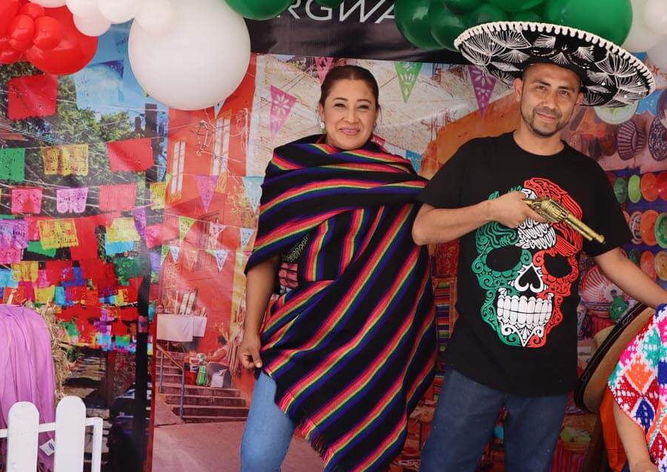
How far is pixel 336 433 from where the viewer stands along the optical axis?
12.0 feet

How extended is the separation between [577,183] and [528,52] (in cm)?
46

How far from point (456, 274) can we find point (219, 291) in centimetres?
95

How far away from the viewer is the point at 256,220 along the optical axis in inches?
175

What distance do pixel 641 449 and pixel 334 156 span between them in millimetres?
1392

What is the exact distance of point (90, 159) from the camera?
174 inches

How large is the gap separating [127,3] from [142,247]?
1184 mm

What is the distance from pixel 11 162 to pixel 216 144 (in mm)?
824

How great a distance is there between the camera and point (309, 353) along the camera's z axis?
3.70 meters

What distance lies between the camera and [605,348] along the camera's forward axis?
12.1ft

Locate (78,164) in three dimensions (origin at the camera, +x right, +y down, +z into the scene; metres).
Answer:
(-1.02, -0.29, 4.43)

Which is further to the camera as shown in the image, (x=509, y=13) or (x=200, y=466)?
(x=200, y=466)

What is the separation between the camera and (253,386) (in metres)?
4.40

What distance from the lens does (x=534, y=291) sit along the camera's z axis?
346 centimetres

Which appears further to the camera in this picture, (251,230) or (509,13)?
(251,230)

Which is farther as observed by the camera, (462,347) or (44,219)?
(44,219)

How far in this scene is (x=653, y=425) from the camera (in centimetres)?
329

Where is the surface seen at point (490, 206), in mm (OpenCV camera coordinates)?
(485, -92, 3353)

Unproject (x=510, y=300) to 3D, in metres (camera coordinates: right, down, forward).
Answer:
(0.56, 0.21, 3.46)

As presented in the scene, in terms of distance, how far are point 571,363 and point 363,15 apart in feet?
5.37

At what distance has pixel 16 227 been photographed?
447 cm
